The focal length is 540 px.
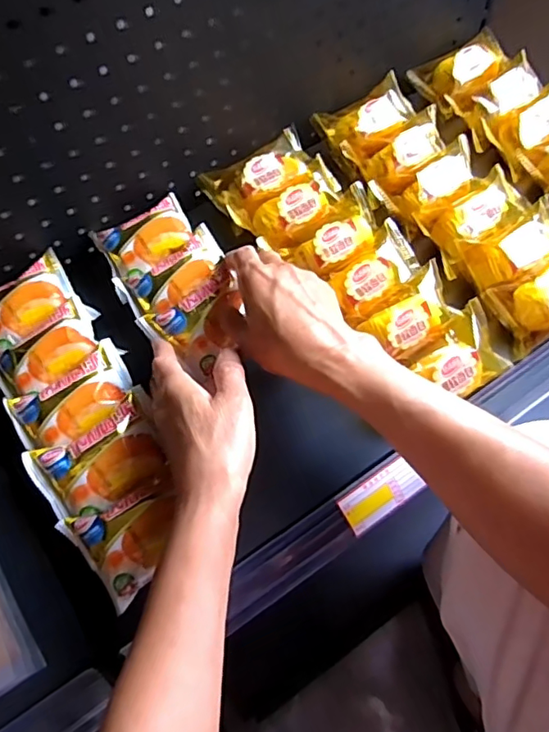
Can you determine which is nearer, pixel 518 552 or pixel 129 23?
pixel 518 552

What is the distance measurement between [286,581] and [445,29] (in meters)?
0.601

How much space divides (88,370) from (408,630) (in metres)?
0.547

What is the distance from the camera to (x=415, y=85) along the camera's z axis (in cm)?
63.1

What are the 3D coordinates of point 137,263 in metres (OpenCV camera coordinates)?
(-0.128, -0.094, 0.530)

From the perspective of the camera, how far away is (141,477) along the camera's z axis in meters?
0.429

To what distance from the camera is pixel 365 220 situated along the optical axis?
523 mm

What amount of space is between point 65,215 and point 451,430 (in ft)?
1.309

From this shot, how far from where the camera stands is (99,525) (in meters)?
0.394

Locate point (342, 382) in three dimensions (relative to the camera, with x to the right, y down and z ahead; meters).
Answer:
(0.047, 0.012, 0.363)

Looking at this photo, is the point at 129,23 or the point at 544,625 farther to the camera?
the point at 129,23

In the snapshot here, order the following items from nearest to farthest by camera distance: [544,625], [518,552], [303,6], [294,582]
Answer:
[518,552]
[544,625]
[294,582]
[303,6]

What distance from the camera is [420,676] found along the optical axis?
0.687 m

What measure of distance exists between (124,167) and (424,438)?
14.69 inches

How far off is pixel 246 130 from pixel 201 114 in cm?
5.6

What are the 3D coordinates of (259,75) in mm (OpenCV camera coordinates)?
(-12, -268, 535)

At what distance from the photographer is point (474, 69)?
611 millimetres

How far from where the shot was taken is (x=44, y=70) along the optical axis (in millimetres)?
437

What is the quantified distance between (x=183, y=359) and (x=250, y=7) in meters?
0.297

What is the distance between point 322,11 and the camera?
52.2 centimetres

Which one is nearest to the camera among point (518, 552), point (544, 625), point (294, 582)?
point (518, 552)

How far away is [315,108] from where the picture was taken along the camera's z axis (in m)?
0.602

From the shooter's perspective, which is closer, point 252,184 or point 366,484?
point 366,484
